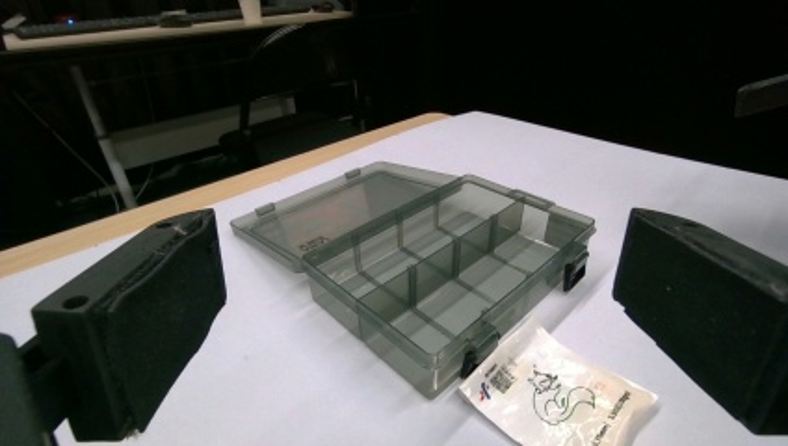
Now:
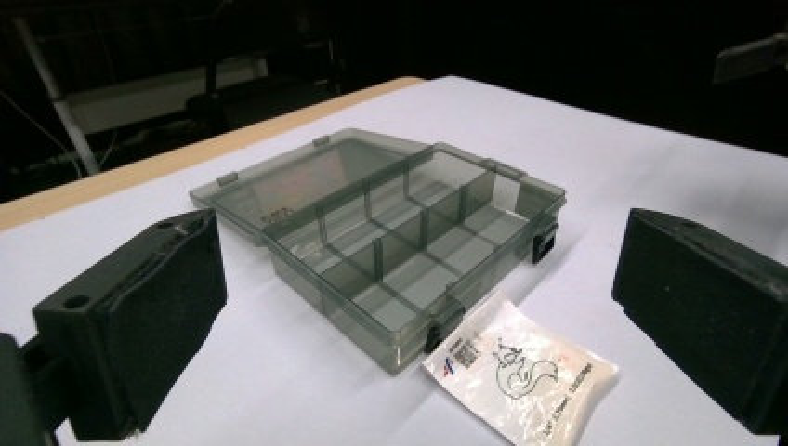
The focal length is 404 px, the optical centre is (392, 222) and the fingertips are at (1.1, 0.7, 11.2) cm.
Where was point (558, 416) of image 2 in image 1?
[598, 444]
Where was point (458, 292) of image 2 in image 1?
[492, 318]
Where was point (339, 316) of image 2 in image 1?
[376, 340]
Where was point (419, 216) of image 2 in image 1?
[450, 245]
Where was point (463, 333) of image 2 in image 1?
[498, 359]
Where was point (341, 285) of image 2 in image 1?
[378, 309]
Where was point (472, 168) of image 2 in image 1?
[501, 198]
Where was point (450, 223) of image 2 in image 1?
[481, 252]
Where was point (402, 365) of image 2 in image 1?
[439, 389]
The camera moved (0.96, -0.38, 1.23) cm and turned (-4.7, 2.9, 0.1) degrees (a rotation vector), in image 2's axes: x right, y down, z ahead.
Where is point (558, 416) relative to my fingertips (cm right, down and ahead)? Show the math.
In image 1: (598, 444)
Lens distortion: small
Corrected for the turn = (598, 444) rotated by (4.7, -2.9, -0.1) degrees = (566, 398)
Disparity in y = 398 - 416 = -18 px
Pixels from centre = 398 - 222 = 176 px
Depth = (focal length × move down - pixels from centre × move ahead) / disparity = (404 × (-0.38) - 176 × 1.23) / (-18) = (-153.52 - 216.48) / (-18) = -370 / (-18) = 20.6 cm
Right of the camera ≈ 8.6 cm
Down from the camera ≈ 10.0 cm
From the fingertips = (right, down, depth) - fingertips = (8.6, 10.0, 20.6) - (1.1, 0.7, 11.2) = (7.5, 9.3, 9.4) cm
Between the fingers? no
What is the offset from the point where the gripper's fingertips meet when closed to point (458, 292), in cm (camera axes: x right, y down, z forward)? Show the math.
In image 1: (492, 318)
Lens distortion: small, but the parallax is too slight for a reliable depth
Depth ≈ 24.0 cm
Right of the camera = (x - centre x) × depth / focal length = (458 - 392) × 24.0 / 404 = 3.9 cm
Down from the camera = (y - centre y) × depth / focal length = (292 - 222) × 24.0 / 404 = 4.2 cm
From the fingertips = (right, down, depth) - fingertips = (3.9, 4.2, 24.0) - (1.1, 0.7, 11.2) = (2.8, 3.5, 12.8) cm
Between the fingers? no
